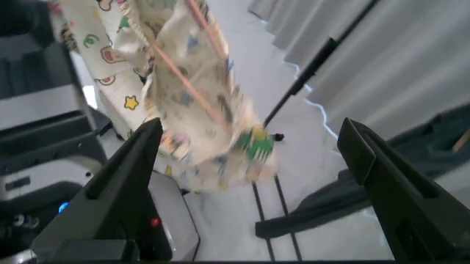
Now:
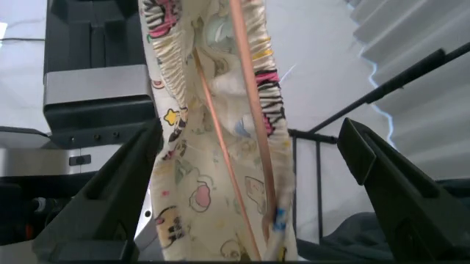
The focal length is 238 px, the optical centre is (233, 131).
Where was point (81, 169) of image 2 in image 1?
[20, 191]
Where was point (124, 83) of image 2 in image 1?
[53, 103]
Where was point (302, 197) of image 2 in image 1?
[265, 195]
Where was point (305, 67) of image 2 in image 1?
[238, 79]
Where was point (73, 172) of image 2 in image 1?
[12, 196]
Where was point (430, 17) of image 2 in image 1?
[325, 19]
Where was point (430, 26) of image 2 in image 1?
[327, 26]
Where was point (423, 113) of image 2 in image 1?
[344, 96]
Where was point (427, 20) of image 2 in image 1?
[324, 22]
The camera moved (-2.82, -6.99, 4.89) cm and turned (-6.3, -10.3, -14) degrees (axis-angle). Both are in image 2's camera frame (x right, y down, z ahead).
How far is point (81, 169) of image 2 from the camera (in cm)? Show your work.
Same point in image 1: (20, 191)
Lens distortion: small
Corrected for the turn = (20, 191) rotated by (6.3, 10.3, 14) degrees = (84, 117)
Parallax in y = 117 - 169 = -52 px
Pixels from centre = 117 - 131 = -14 px
Depth = (focal length * move down - pixels from centre * move ahead) / parallax = (238 * (-6.99) - (-14) * 4.89) / (-52) = (-1663.62 - (-68.46)) / (-52) = -1595.16 / (-52) = 30.7 cm
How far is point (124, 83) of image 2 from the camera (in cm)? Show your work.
Same point in image 1: (53, 103)
Lens distortion: small
Corrected for the turn = (53, 103) rotated by (6.3, 10.3, 14) degrees = (122, 46)
Parallax in y = 46 - 83 = -37 px
Pixels from centre = 46 - 131 = -85 px
Depth = (focal length * move down - pixels from centre * move ahead) / parallax = (238 * (-6.99) - (-85) * 4.89) / (-37) = (-1663.62 - (-415.65)) / (-37) = -1247.97 / (-37) = 33.7 cm
